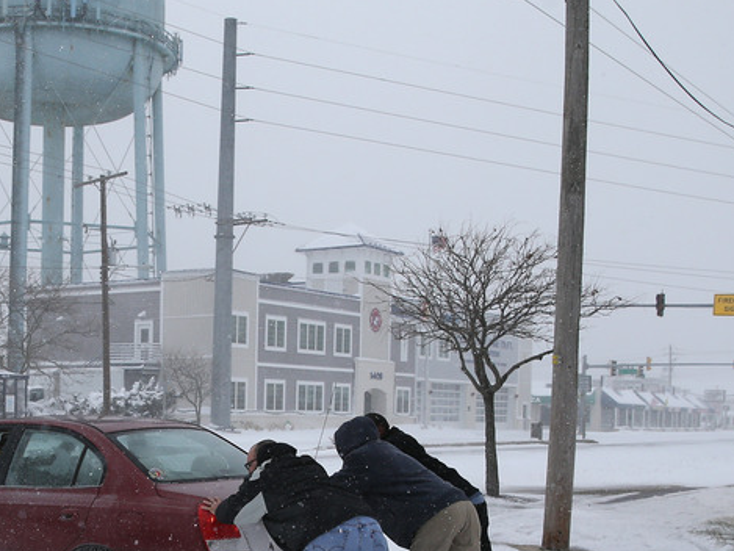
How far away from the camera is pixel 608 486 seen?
67.4 ft

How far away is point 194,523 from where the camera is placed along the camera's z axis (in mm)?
6031

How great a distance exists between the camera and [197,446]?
23.4 ft

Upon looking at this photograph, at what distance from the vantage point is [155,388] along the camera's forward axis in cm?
4272

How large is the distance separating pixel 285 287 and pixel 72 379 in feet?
36.2

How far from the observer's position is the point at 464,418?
192ft

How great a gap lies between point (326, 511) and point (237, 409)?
41.5m

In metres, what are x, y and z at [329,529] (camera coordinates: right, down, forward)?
(-0.21, 1.42, 5.56)

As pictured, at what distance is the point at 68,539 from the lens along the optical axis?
6.43 meters

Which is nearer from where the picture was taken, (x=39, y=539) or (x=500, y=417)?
(x=39, y=539)

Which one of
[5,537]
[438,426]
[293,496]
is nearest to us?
[293,496]

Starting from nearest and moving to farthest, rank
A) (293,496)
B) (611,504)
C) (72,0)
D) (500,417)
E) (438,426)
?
(293,496) < (611,504) < (72,0) < (438,426) < (500,417)

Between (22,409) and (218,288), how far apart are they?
9181mm

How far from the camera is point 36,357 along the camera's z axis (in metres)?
41.5

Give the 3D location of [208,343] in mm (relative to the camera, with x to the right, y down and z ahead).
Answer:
(-7265, 3164, 46815)

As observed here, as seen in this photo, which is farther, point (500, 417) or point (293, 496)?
point (500, 417)

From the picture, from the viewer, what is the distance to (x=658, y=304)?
115 feet

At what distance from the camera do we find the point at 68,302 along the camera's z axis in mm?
43614

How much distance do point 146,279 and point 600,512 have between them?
3928cm

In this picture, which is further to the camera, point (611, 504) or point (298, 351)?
point (298, 351)

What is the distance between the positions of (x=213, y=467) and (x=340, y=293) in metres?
46.3

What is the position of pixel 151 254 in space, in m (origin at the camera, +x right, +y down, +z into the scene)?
(-11.58, -1.11, 55.00)

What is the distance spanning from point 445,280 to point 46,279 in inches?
1224
